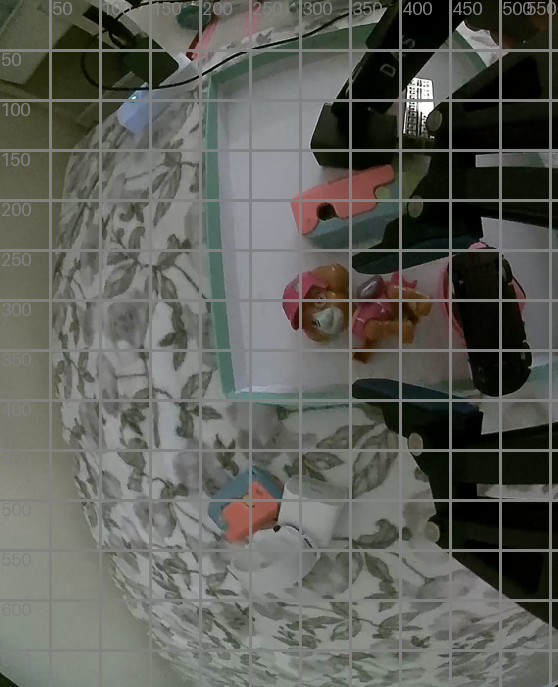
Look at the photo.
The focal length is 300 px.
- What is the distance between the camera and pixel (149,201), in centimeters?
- 26.1 centimetres
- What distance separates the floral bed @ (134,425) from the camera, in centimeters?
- 27.4 centimetres
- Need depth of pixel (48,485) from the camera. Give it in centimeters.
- 33.8 centimetres
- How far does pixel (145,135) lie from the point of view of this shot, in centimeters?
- 26.9 centimetres
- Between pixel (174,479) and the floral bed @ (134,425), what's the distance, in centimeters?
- 7.4 centimetres
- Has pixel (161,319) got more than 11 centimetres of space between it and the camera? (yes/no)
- yes
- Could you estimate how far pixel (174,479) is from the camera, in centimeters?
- 24.1 centimetres
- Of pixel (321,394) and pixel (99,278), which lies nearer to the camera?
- pixel (321,394)
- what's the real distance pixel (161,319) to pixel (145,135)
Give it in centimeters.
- 23.5 centimetres
